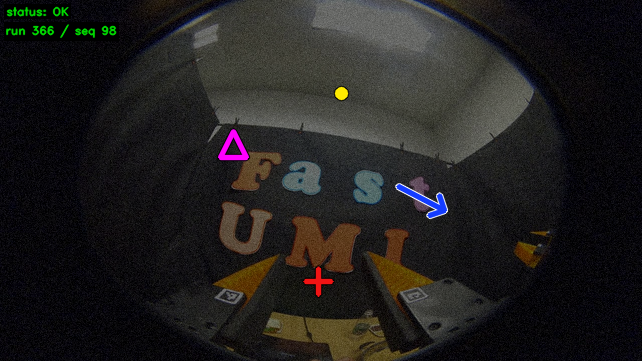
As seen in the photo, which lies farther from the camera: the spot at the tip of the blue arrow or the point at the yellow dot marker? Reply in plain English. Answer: Ranking the spot at the tip of the blue arrow and the point at the yellow dot marker by depth, the farther comes out as the point at the yellow dot marker.
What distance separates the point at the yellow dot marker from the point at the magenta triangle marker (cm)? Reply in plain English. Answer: The direct distance between the point at the yellow dot marker and the point at the magenta triangle marker works out to 206.9 cm.
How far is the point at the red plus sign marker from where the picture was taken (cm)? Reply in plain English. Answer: The point at the red plus sign marker is at a depth of 61.7 cm.
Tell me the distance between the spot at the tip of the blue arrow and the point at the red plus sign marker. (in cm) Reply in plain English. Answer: The straight-line distance between the spot at the tip of the blue arrow and the point at the red plus sign marker is 83.7 cm.
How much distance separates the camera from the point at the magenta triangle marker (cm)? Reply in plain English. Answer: From where the picture was taken, the point at the magenta triangle marker is about 96.1 cm away.
